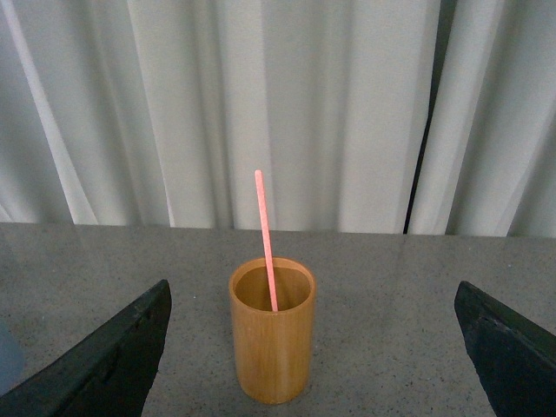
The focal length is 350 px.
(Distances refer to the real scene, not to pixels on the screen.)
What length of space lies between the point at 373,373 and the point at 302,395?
0.085 metres

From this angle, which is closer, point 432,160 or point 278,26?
point 278,26

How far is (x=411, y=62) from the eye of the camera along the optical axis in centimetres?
48.5

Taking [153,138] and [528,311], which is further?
[153,138]

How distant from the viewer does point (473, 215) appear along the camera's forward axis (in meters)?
0.624

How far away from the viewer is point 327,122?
571 millimetres

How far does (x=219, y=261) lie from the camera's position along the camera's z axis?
1.871 feet

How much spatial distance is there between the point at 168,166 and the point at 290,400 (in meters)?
0.415

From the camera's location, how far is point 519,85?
50.4 cm

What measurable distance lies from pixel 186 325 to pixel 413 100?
0.454m

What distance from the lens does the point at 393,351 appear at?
410 millimetres

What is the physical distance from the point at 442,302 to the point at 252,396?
293mm

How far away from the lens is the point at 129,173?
665 millimetres

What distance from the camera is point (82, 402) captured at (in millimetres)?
63

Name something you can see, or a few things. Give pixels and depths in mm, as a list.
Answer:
- holder [271,340]: 304 mm

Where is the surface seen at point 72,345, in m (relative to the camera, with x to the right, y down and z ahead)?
(-0.256, 0.164, 0.425)

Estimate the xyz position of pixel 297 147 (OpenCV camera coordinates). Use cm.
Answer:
(3.1, -10.9, 57.5)
